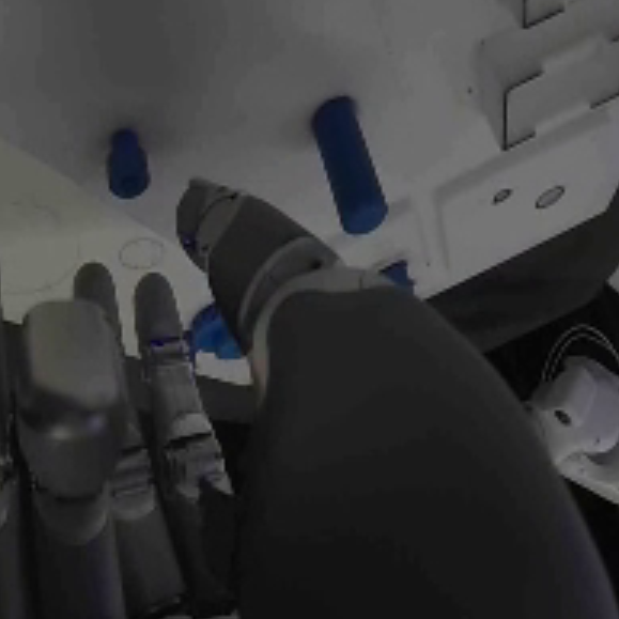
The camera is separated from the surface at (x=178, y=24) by 103 millimeters.
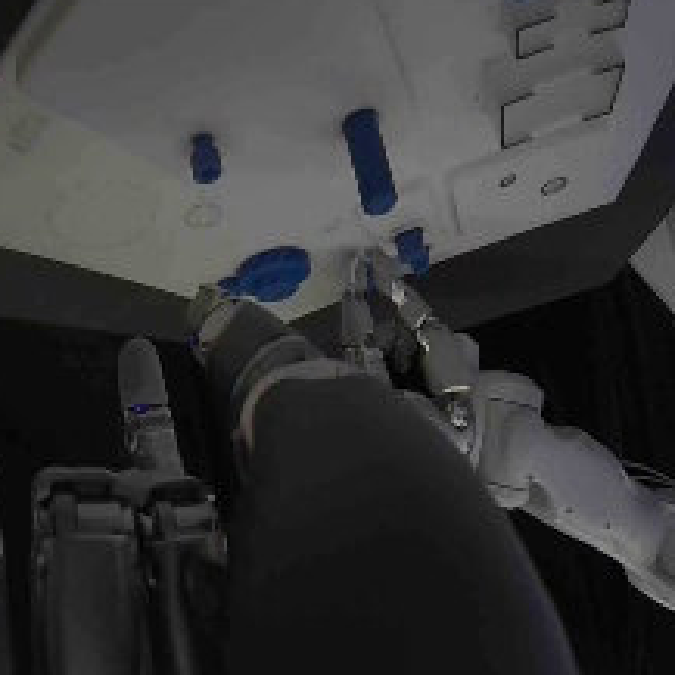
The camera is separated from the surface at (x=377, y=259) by 356 millimeters.
